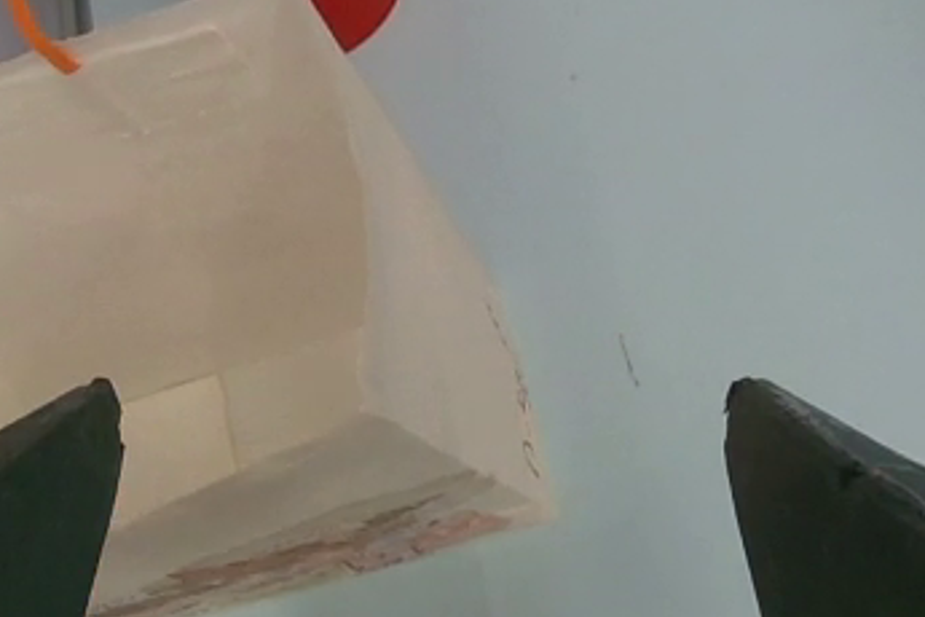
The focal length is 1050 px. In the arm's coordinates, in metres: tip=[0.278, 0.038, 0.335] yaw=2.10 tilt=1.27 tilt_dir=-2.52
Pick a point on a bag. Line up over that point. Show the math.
Bag: at (180, 207)
Where the gripper would land: (644, 589)
Error right in the picture ≈ -0.122 m
Error up in the picture ≈ 0.111 m
Picture right, in the arm's axes = (cos(yaw), sin(yaw)) = (cos(2.10), sin(2.10)) = (-0.505, 0.863)
Picture up, in the arm's axes = (-sin(yaw), cos(yaw)) = (-0.863, -0.505)
Move = error right · picture right + error up · picture up = -0.122 · (-0.505, 0.863) + 0.111 · (-0.863, -0.505) = (-0.034, -0.161) m
Target = tip + move = (0.278, 0.038) + (-0.034, -0.161) = (0.244, -0.123) m
Distance to move = √((-0.034)² + (-0.161)²) = 0.165 m
Lined up before moving (within 0.02 m)? 0.165 ≥ 0.02, so no
